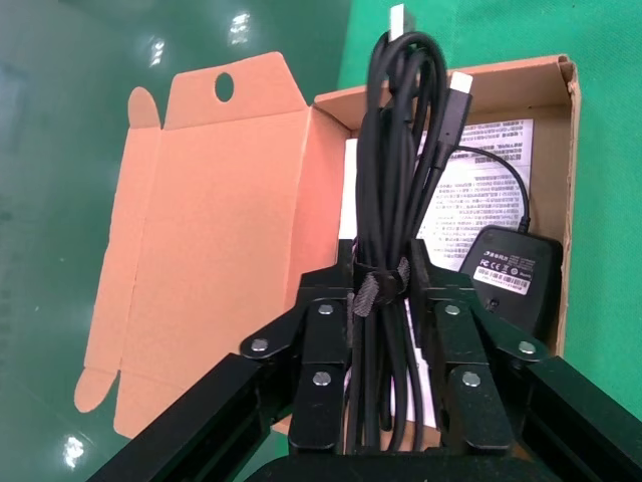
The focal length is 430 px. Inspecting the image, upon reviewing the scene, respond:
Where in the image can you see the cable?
(396, 161)

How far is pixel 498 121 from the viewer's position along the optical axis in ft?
0.84

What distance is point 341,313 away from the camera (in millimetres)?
115

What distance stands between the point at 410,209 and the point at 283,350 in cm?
7.1

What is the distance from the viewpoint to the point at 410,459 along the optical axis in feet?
0.23

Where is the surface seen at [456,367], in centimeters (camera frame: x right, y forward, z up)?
(3.0, 9.2, -2.8)

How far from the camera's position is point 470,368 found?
3.63 inches

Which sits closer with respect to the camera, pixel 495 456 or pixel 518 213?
pixel 495 456

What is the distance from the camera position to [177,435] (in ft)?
0.27

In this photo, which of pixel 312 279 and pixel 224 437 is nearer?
pixel 224 437

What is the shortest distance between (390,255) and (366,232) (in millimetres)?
12

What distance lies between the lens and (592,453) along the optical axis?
8.0 cm

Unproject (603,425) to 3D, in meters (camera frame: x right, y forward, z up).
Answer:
(0.054, 0.079, -0.035)

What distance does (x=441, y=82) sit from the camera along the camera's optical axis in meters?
0.14

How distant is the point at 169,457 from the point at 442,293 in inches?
3.18

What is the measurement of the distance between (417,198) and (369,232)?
0.02 meters

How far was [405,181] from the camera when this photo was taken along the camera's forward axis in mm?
145

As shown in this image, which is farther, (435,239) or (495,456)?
(435,239)
